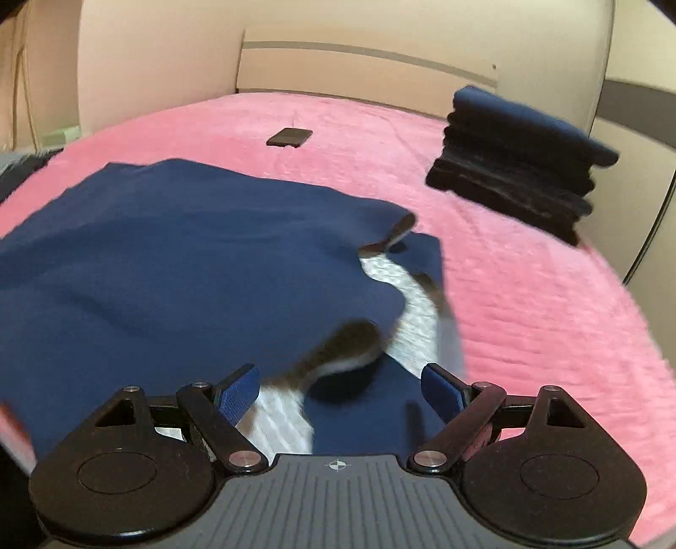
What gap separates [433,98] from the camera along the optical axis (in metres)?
1.481

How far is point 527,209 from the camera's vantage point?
0.486 meters

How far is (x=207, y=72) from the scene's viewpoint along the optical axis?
1.346m

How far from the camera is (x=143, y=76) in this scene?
0.916 m

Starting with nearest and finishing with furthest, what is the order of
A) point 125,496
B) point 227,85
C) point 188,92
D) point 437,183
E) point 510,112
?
point 125,496 → point 510,112 → point 437,183 → point 188,92 → point 227,85

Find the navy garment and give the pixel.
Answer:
(169, 254)

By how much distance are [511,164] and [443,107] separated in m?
1.359

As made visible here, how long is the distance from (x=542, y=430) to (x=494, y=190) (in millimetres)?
540

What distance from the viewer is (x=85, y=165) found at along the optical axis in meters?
0.509

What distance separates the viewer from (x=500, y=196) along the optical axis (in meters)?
0.498

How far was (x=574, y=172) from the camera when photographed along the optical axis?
0.416 m

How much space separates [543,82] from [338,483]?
2116mm

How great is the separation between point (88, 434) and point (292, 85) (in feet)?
6.437

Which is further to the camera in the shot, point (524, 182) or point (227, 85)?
point (227, 85)

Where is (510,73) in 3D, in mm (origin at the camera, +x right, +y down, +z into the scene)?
(974, -1255, 1280)

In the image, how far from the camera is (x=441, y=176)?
1.741 feet

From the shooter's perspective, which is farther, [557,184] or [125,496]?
[557,184]

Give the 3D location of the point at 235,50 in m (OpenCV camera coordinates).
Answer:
(-0.647, -1.484, 1.427)
